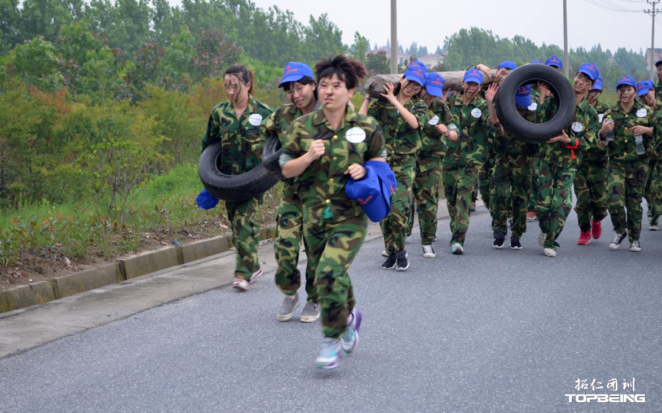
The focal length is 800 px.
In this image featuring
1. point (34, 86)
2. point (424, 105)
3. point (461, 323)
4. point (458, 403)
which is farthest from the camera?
point (34, 86)

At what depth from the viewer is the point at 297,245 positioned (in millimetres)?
5938

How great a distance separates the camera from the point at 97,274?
289 inches

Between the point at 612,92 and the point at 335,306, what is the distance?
70097 mm

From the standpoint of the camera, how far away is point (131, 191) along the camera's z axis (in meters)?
10.5

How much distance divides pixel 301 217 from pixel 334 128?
127 cm

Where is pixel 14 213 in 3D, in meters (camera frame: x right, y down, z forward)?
(-3.97, 0.09, 10.09)

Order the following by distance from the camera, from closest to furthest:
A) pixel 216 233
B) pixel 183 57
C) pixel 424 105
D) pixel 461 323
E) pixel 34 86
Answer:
pixel 461 323, pixel 424 105, pixel 216 233, pixel 34 86, pixel 183 57

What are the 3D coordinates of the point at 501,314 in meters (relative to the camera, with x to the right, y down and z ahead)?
(1.31, 0.84, 6.22)

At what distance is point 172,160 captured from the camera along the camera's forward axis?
1655cm

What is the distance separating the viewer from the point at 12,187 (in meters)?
11.8

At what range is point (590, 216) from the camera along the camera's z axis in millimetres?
9719

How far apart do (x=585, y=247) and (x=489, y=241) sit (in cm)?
117

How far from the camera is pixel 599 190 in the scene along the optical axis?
9594mm

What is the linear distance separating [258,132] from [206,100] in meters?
11.6

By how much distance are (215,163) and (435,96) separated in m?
2.56

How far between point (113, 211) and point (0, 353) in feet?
12.9

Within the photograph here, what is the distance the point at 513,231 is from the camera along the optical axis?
944 cm

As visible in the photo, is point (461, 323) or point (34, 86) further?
point (34, 86)

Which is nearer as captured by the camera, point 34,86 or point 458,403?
point 458,403

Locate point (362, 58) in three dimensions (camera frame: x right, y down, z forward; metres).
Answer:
(1.40, -6.51, 35.31)

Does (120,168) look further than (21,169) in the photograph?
No

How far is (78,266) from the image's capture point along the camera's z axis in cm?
736
